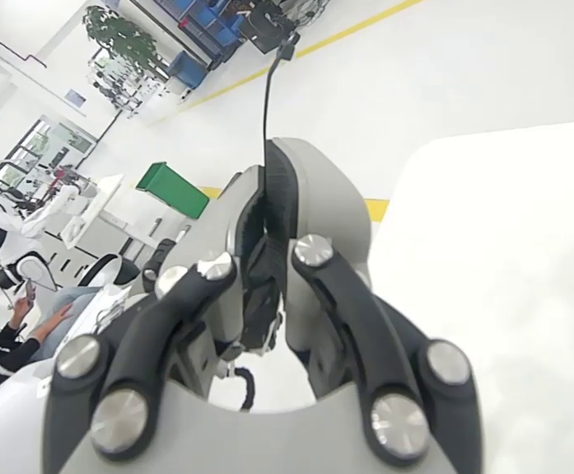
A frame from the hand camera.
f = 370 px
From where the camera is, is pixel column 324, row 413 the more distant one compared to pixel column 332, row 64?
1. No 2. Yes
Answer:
1.
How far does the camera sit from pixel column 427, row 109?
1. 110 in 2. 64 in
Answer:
2.
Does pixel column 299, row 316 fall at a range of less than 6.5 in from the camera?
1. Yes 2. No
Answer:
1.
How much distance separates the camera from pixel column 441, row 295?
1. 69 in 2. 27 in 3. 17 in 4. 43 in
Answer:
3.
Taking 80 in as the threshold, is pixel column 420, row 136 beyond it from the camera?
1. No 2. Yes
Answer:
1.
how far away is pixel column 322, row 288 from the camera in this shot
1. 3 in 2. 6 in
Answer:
1.
